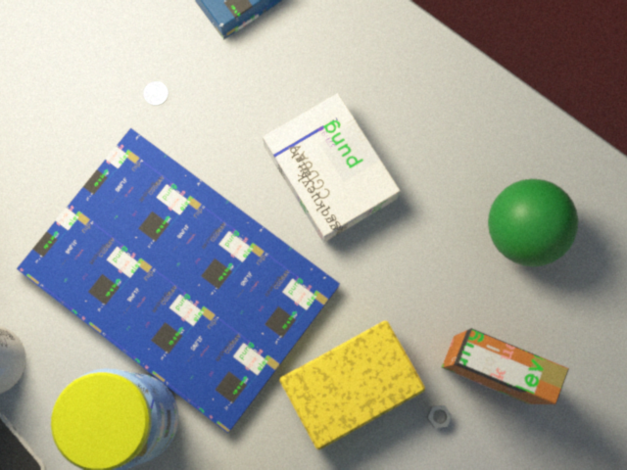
please estimate depth for the box at (330, 167)
Report lengths in centimetres. Tell me briefly. Maybe 74.5 cm.
please estimate depth for the ball at (533, 222)
Report lengths in centimetres. Tell me briefly. Maybe 70.4 cm.
please estimate depth for the nut at (446, 420)
Report lengths in centimetres. Tell me briefly. Maybe 73.5 cm.
please estimate depth for point (50, 455)
Report lengths in centimetres. Tell me briefly. Maybe 73.7 cm.
please estimate depth for point (301, 204)
Report lengths in centimetres. Tell me briefly. Maybe 75.9 cm.
